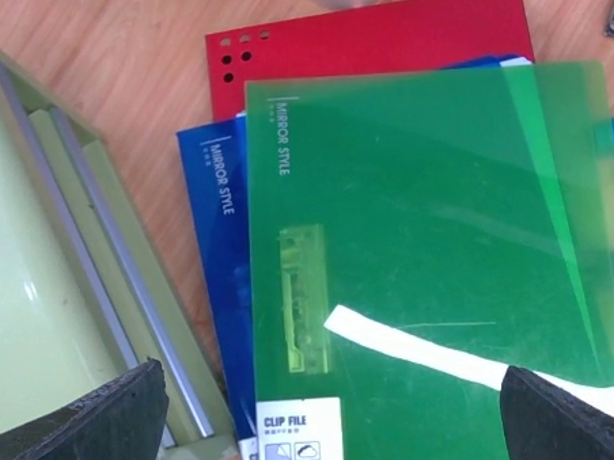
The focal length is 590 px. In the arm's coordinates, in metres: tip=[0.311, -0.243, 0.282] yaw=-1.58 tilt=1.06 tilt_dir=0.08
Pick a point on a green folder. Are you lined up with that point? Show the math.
Green folder: pixel (440, 261)
Where the gripper would land if it went straight down: (387, 393)
Offset right in the picture ≈ 0.035 m
Offset up in the picture ≈ 0.087 m
Picture right, in the arm's axes = (cos(yaw), sin(yaw)) = (cos(-1.58), sin(-1.58)) = (-0.009, -1.000)
Picture up, in the arm's axes = (-sin(yaw), cos(yaw)) = (1.000, -0.009)
Move = offset right × picture right + offset up × picture up = 0.035 × (-0.009, -1.000) + 0.087 × (1.000, -0.009) = (0.087, -0.036) m
New position = tip + move = (0.311, -0.243) + (0.087, -0.036) = (0.398, -0.279) m
Length of the move = √(0.087² + (-0.036)²) = 0.094 m
Lined up (within 0.02 m)? 0.094 ≥ 0.02, so no
